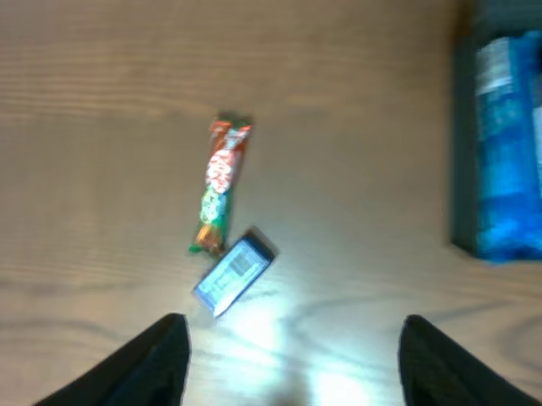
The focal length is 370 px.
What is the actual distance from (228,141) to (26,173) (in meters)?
0.249

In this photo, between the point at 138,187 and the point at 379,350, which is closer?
the point at 379,350

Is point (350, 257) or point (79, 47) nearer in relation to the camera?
point (350, 257)

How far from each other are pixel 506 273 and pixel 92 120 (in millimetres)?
454

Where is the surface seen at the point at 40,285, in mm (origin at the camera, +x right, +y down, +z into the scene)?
(-266, 96, 435)

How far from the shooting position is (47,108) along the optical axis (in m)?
0.422

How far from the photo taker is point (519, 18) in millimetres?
248

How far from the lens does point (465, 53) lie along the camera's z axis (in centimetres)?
31.3

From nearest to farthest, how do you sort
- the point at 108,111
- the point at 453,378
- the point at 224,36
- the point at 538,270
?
1. the point at 453,378
2. the point at 538,270
3. the point at 224,36
4. the point at 108,111

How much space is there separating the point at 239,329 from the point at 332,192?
17.4 cm

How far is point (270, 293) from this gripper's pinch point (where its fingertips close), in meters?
0.291

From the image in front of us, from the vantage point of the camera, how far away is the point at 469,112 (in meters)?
0.293

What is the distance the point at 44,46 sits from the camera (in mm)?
419

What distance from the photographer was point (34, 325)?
17.32 inches

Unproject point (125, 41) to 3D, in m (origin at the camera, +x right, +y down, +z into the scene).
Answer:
(-0.155, -0.174, 0.399)

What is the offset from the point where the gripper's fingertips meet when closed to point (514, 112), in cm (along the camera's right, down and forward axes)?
(17.2, -10.0, 15.9)

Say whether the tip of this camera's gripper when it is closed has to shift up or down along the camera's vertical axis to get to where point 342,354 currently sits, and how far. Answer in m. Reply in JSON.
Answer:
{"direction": "down", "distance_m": 0.120}

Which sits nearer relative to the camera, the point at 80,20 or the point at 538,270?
the point at 538,270

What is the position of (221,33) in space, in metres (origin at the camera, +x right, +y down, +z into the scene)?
(-0.050, -0.174, 0.378)

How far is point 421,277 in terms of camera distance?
348 mm

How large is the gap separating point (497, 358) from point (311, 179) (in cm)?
24.8

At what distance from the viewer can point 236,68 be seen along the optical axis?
37.6 cm

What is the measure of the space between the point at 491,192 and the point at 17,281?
50.2cm

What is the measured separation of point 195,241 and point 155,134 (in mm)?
124

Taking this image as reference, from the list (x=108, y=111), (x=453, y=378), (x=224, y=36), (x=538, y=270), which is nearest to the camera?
(x=453, y=378)

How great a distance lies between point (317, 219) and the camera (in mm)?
366

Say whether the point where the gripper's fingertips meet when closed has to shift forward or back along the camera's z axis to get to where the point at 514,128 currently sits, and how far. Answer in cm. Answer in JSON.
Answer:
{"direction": "forward", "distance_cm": 15.8}
